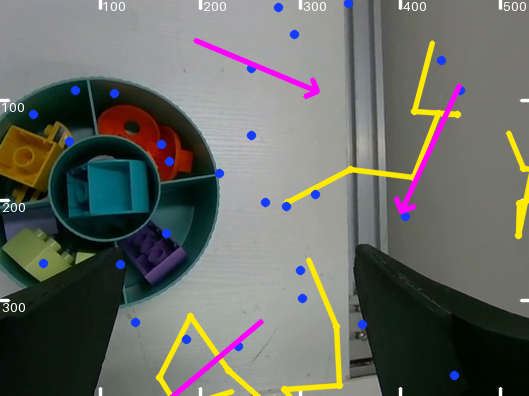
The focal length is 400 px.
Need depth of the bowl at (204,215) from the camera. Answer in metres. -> about 0.299 m
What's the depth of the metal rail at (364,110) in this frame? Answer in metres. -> about 0.455 m
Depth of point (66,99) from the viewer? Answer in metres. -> about 0.265 m
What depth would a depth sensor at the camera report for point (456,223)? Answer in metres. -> about 0.401 m
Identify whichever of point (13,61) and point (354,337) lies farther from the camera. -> point (354,337)
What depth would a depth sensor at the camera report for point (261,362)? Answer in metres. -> about 0.378 m
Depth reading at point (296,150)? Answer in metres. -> about 0.405 m
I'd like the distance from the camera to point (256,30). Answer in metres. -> about 0.397 m
